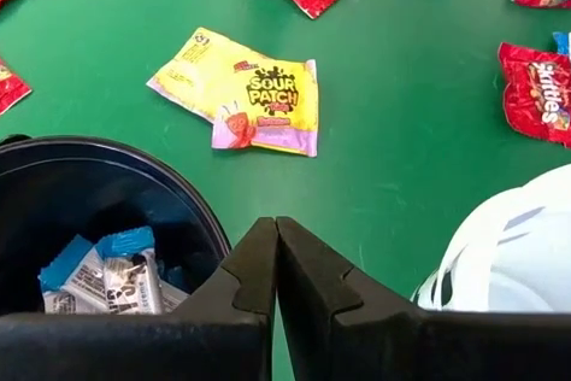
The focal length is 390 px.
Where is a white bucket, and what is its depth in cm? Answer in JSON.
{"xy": [533, 261], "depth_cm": 23.1}
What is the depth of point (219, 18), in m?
0.347
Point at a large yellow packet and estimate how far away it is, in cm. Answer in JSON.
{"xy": [209, 56], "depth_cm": 31.7}
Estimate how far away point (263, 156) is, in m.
0.289
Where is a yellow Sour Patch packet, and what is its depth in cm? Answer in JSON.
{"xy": [268, 93], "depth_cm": 29.0}
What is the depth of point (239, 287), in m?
0.066
